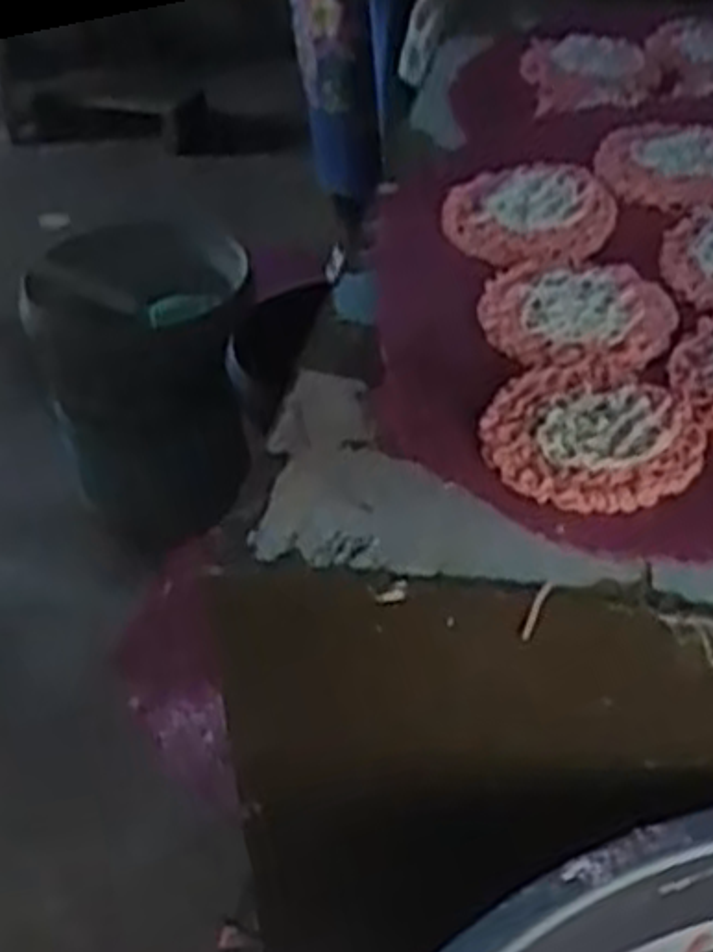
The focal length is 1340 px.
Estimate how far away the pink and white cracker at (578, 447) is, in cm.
48.9
